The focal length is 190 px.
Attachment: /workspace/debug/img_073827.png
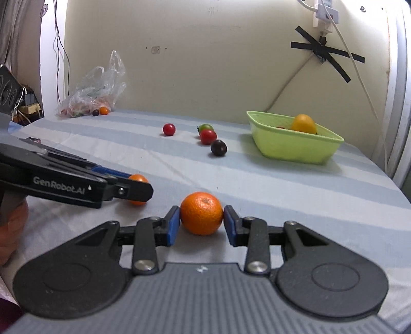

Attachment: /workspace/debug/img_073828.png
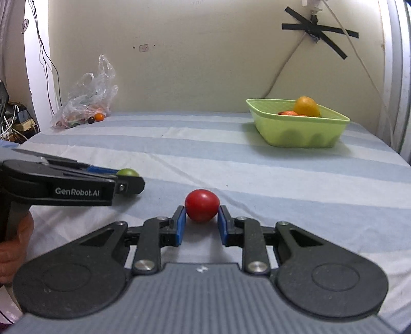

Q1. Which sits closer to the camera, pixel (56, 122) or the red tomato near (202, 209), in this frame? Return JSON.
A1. {"result": "red tomato near (202, 209)"}

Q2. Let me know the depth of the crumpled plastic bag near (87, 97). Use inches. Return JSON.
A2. {"result_in": 21}

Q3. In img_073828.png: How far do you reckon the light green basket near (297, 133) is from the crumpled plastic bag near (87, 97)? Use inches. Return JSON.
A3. {"result_in": 25}

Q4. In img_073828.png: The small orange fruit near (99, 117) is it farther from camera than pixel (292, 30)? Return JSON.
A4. {"result": true}

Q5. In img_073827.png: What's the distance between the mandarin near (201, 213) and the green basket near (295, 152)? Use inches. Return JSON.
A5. {"result_in": 8}

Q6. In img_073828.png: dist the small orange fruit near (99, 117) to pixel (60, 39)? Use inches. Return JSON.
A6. {"result_in": 20}

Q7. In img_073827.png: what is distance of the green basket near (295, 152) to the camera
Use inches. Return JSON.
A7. {"result_in": 11}

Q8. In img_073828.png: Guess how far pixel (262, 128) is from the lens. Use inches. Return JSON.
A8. {"result_in": 11}

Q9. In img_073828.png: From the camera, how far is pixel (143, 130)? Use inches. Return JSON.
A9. {"result_in": 16}

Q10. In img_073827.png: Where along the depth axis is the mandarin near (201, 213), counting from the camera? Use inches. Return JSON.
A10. {"result_in": 5}

